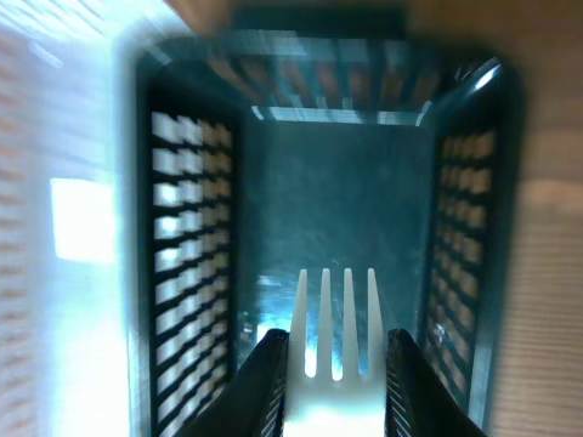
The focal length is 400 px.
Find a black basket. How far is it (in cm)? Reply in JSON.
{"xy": [328, 141], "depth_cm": 20.3}
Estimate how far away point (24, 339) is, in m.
0.235
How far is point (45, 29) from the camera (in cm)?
21.1
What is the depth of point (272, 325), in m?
0.222
